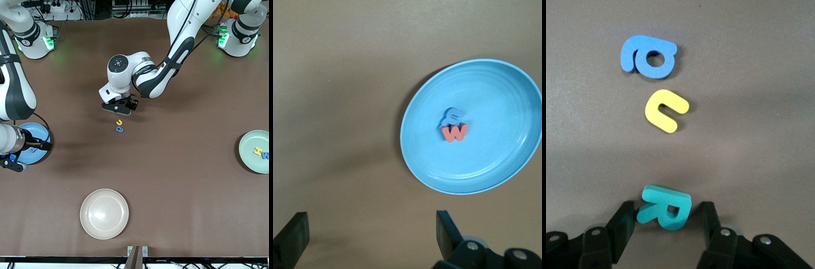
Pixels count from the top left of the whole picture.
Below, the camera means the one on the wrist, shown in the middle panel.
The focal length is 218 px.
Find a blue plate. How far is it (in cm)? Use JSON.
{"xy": [498, 95], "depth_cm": 29.6}
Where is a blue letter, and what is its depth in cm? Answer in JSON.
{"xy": [452, 116], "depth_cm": 30.4}
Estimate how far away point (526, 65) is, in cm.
28.7
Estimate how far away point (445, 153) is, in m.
0.33
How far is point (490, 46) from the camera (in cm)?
27.6
